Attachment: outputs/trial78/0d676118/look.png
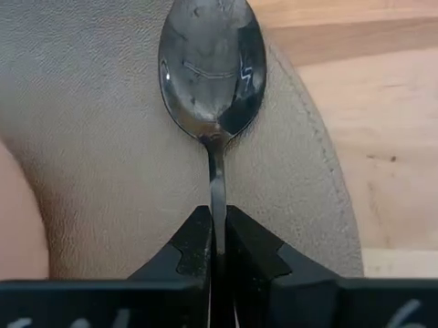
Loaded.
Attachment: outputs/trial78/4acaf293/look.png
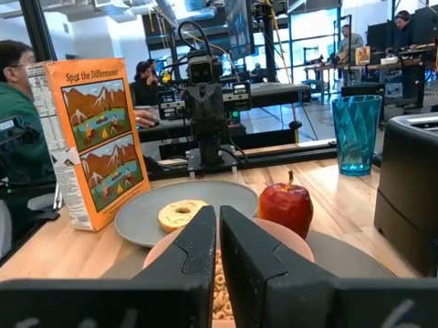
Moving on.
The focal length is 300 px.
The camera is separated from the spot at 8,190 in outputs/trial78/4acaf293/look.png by 30.1 inches.
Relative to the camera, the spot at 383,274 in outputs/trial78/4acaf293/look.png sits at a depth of 14.6 inches.
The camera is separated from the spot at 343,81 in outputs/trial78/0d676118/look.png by 5.1 inches.
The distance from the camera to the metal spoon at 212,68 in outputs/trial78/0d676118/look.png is 4.4 inches.
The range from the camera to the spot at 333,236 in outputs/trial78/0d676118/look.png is 4.8 inches.
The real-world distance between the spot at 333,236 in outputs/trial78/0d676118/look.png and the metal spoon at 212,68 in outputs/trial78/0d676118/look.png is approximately 3.2 inches.
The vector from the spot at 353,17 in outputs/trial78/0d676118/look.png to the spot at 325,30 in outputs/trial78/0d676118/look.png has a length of 0.5 inches.
